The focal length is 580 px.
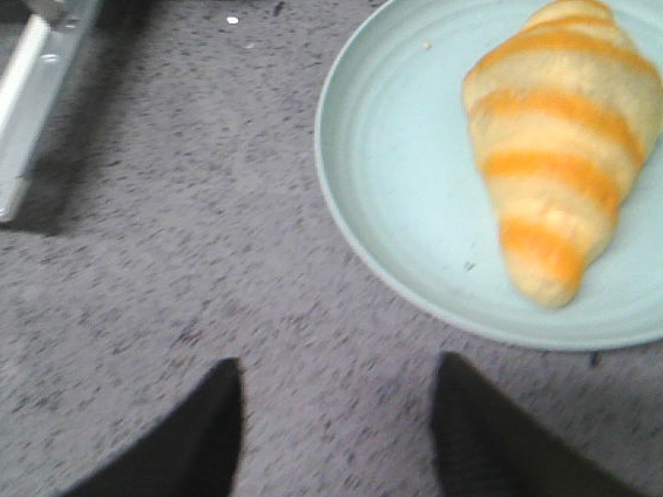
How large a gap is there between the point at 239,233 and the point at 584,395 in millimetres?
161

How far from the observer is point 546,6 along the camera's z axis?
0.881 feet

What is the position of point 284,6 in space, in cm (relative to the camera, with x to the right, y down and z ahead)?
(-2.7, -13.9, 33.2)

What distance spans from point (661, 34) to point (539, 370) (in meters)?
0.18

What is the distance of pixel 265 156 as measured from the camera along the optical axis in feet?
0.95

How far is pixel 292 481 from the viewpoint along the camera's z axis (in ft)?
0.73

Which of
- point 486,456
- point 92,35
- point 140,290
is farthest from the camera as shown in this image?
point 92,35

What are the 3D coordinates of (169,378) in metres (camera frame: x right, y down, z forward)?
(-0.068, 0.054, 0.244)

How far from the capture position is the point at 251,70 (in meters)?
0.31

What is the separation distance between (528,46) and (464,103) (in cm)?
3.7

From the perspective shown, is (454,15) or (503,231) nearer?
(503,231)

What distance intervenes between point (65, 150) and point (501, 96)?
0.22m

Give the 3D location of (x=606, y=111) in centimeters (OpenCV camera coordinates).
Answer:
(10.6, -5.3, 22.4)

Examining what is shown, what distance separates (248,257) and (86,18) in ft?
0.50

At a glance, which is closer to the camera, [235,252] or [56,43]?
[235,252]

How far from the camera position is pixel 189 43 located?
0.33 metres

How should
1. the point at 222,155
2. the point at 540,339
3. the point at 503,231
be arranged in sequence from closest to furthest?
the point at 540,339
the point at 503,231
the point at 222,155

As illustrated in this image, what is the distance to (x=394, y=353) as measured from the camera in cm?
23.8

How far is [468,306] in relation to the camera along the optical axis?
23.2cm

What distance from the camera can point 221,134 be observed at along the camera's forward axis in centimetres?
29.7

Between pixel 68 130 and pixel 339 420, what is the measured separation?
0.684 feet

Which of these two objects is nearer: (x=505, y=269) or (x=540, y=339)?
(x=540, y=339)

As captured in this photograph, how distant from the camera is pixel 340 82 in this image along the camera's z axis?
0.27 m
